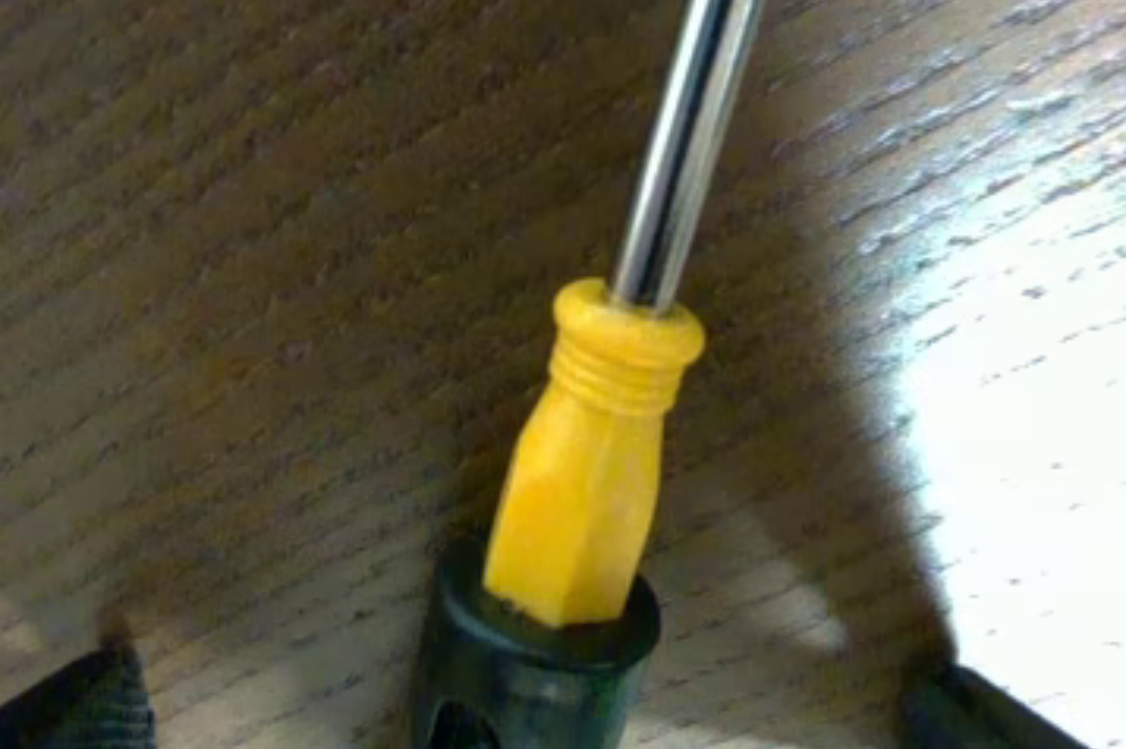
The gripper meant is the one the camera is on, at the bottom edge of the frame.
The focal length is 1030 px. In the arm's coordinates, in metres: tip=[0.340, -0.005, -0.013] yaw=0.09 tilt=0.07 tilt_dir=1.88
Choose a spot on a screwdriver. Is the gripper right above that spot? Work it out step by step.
Screwdriver: at (542, 605)
Going straight down, the gripper lands at: (522, 717)
Error right in the picture ≈ 0.001 m
Error up in the picture ≈ 0.022 m
Picture right, in the arm's axes = (cos(yaw), sin(yaw)) = (cos(0.09), sin(0.09)) = (0.996, 0.090)
Picture up, in the arm's axes = (-sin(yaw), cos(yaw)) = (-0.090, 0.996)
Move = error right × picture right + error up × picture up = 0.001 × (0.996, 0.090) + 0.022 × (-0.090, 0.996) = (-0.001, 0.022) m
New position = tip + move = (0.340, -0.005) + (-0.001, 0.022) = (0.339, 0.017) m
Distance to move = √((-0.001)² + 0.022²) = 0.022 m
Lined up (within 0.02 m)? 0.022 ≥ 0.02, so no
